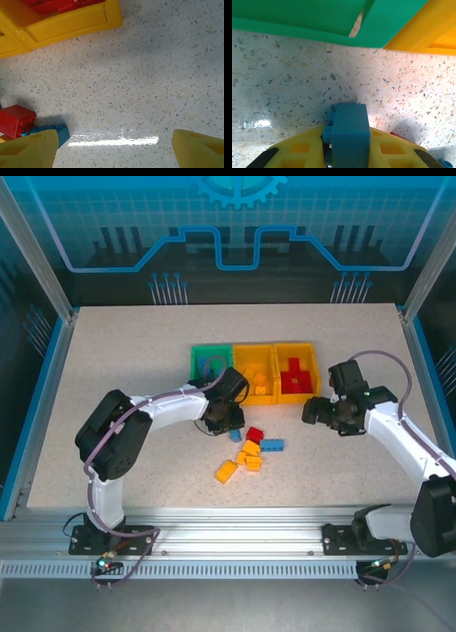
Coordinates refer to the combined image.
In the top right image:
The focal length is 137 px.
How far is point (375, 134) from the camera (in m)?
0.078
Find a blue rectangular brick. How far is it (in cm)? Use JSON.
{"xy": [349, 136], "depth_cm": 6.6}
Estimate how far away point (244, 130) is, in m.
0.083
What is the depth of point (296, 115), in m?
0.089
